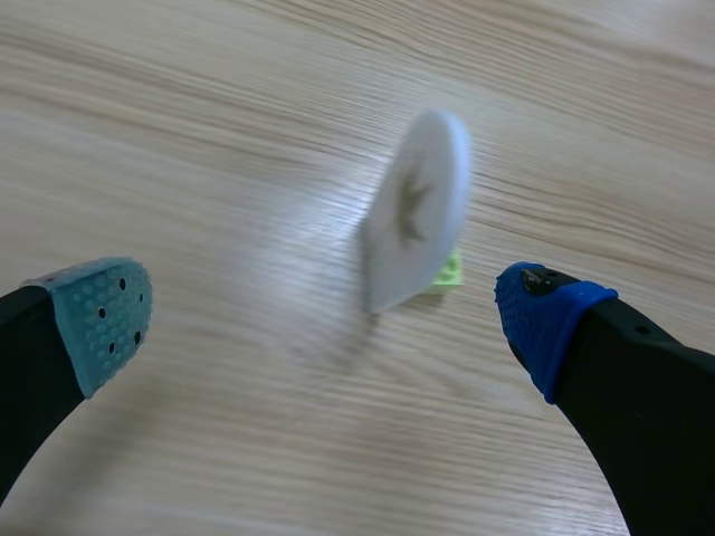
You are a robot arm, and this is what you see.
depth of the point at [329, 271]
Reply in plain English.
Answer:
21.0 cm or so.
Estimate depth: the point at [298, 266]. Reply in plain English.
Answer:
It's about 20.7 cm away.
Which one is less deep in the scene, the point at [587, 267] or the point at [435, 190]? Reply in plain English.
Answer:
The point at [435, 190] is the nearer one.
What's the range from the camera to the point at [194, 360]? Reply in plain English.
Answer:
It's 18.6 cm away.
Give me the range from the camera to the point at [345, 453]. Reply in plain English.
Answer:
The depth is 18.8 cm.
Judge whether the point at [227, 153] lies more than 40 cm away from the camera.
Answer:
no
how far between the point at [194, 360] and the point at [345, 453]
Reply in plain English.
Answer:
approx 7.6 cm
What's the as-the-crow-flies distance from the point at [435, 190] to the point at [298, 266]? Reply in plain English.
Answer:
9.0 cm or so.
